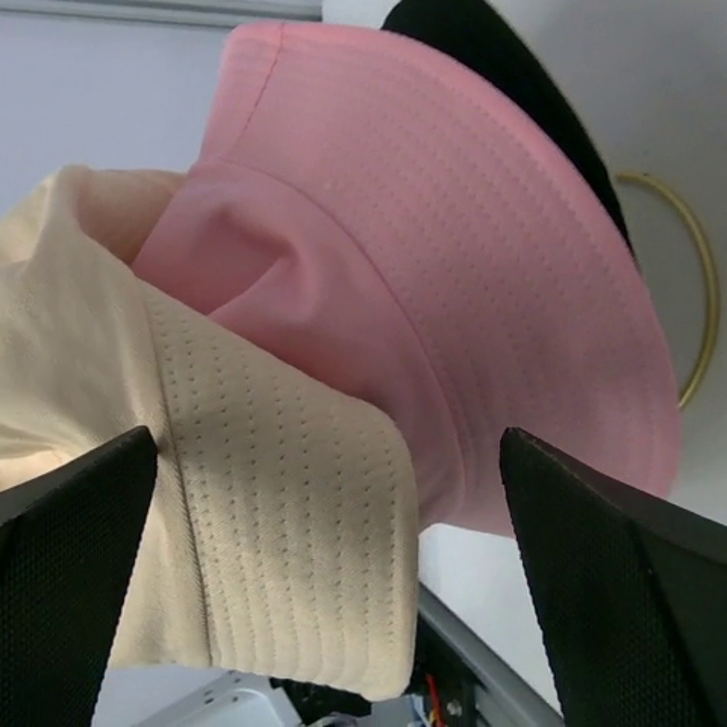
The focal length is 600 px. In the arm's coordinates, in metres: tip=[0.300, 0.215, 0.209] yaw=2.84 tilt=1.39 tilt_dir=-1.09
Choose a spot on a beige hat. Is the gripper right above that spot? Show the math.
Beige hat: at (276, 568)
Where the gripper would land: (332, 425)
Gap right in the picture ≈ -0.002 m
Gap up in the picture ≈ -0.037 m
Picture right, in the arm's axes = (cos(yaw), sin(yaw)) = (cos(2.84), sin(2.84)) = (-0.955, 0.297)
Picture up, in the arm's axes = (-sin(yaw), cos(yaw)) = (-0.297, -0.955)
Move = gap right × picture right + gap up × picture up = -0.002 × (-0.955, 0.297) + (-0.037) × (-0.297, -0.955) = (0.013, 0.035) m
Goal = tip + move = (0.300, 0.215) + (0.013, 0.035) = (0.313, 0.250) m
Distance to move = √(0.013² + 0.035²) = 0.037 m
Lined up (within 0.02 m)? 0.037 ≥ 0.02, so no
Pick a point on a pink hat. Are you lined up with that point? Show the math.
Pink hat: at (377, 220)
Where the gripper would land: (332, 425)
Gap right in the picture ≈ -0.031 m (measured in the arm's xy plane; from this camera angle, the point appears right of the landing spot)
Gap up in the picture ≈ 0.054 m
Picture right, in the arm's axes = (cos(yaw), sin(yaw)) = (cos(2.84), sin(2.84)) = (-0.955, 0.297)
Picture up, in the arm's axes = (-sin(yaw), cos(yaw)) = (-0.297, -0.955)
Move = gap right × picture right + gap up × picture up = -0.031 × (-0.955, 0.297) + 0.054 × (-0.297, -0.955) = (0.014, -0.061) m
Goal = tip + move = (0.300, 0.215) + (0.014, -0.061) = (0.314, 0.154) m
Distance to move = √(0.014² + (-0.061)²) = 0.063 m
Lined up (within 0.02 m)? 0.063 ≥ 0.02, so no
